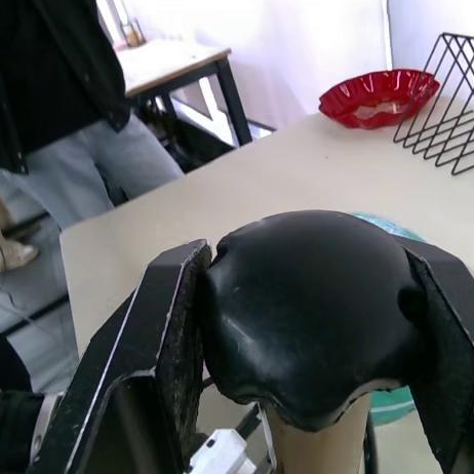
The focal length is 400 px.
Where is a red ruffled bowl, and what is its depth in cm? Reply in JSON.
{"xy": [373, 100], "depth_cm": 87.3}
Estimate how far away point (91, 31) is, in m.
0.938
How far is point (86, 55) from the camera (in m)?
0.940
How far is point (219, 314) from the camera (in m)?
0.071
